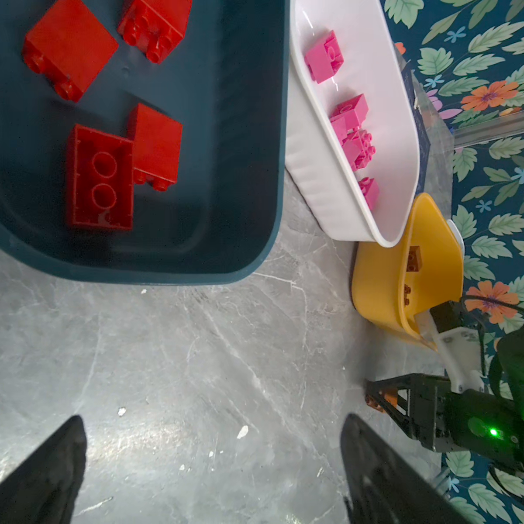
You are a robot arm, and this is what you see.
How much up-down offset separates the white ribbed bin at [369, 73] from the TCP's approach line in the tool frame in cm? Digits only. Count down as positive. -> -11.8
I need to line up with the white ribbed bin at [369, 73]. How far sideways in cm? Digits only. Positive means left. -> -16.4
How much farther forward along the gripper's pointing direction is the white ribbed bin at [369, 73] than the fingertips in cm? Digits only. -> 31.7
